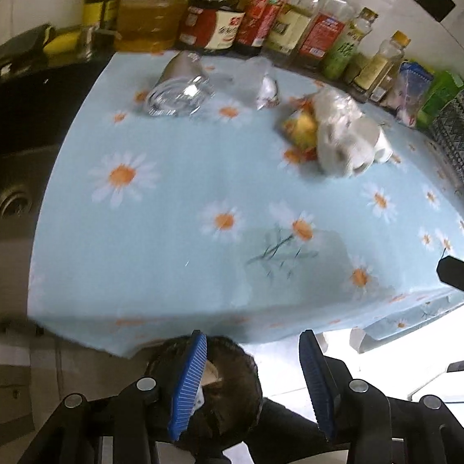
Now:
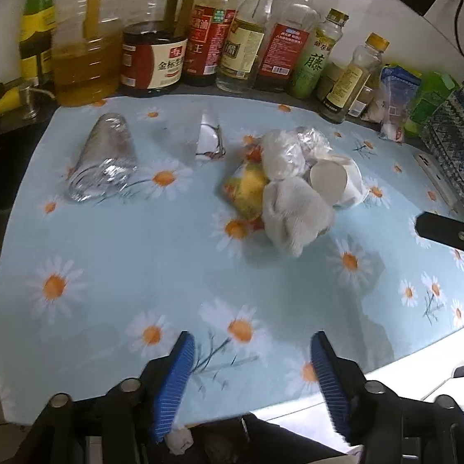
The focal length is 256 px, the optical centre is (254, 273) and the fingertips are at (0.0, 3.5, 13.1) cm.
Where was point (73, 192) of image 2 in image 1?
[150, 104]
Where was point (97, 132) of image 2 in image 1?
[179, 60]
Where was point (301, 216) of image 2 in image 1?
[353, 144]
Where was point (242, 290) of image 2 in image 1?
[301, 200]
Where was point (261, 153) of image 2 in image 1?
[313, 105]
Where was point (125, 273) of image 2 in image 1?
[198, 171]
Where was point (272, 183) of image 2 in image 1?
[325, 123]
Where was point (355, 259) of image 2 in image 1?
[384, 200]
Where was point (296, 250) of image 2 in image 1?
[349, 169]
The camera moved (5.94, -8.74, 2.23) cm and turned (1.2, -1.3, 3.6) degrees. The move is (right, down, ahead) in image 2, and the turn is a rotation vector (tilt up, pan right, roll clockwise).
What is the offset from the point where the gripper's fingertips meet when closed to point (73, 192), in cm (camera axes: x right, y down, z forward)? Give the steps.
Same point in image 1: (150, 104)
Lens distortion: too large to triangulate
Estimated depth ≈ 19.1 cm
Right of the camera ≈ -17.4 cm
Down from the camera ≈ -7.8 cm
Offset = (right, down, depth) − fingertips = (-17.4, -7.8, 19.1) − (0.0, 3.5, 13.1) = (-17.4, -11.3, 6.0) cm
Is that point where the fingertips would close? no
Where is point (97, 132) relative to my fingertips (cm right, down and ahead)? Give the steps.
Same point in image 1: (179, 60)
Lens distortion: too large to triangulate
Estimated depth ≈ 18.3 cm
Right of the camera ≈ -15.1 cm
Down from the camera ≈ -13.6 cm
Offset = (right, down, depth) − fingertips = (-15.1, -13.6, 18.3) − (0.0, 3.5, 13.1) = (-15.1, -17.1, 5.2) cm
Is that point where the fingertips would close? no
